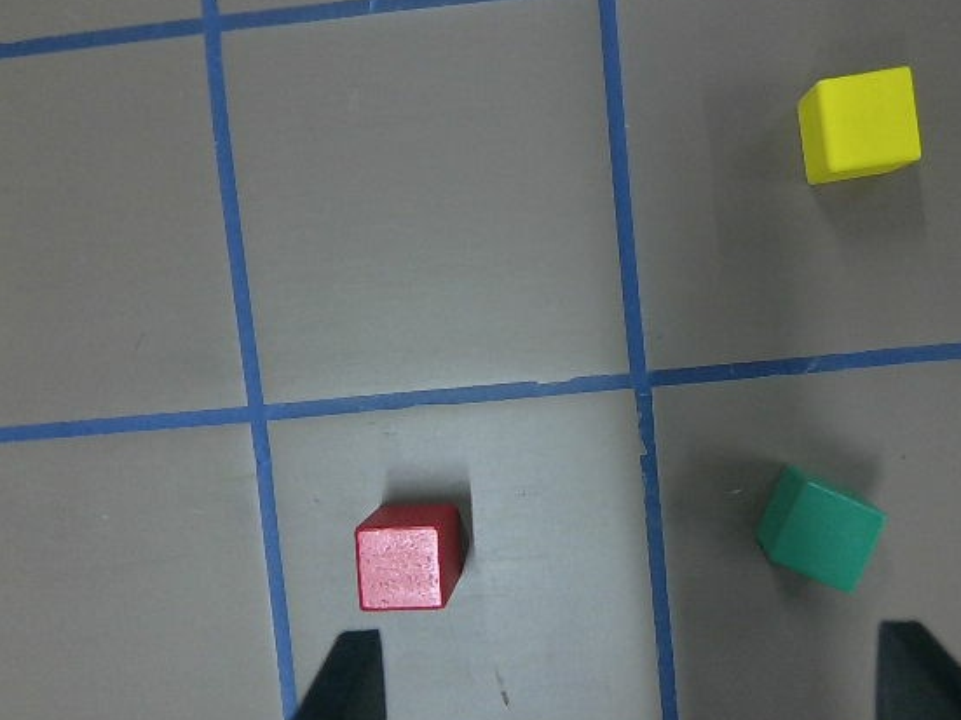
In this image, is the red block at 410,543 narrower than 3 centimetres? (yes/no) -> no
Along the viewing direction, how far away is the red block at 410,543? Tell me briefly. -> The red block at 410,543 appears at a camera distance of 45.3 centimetres.
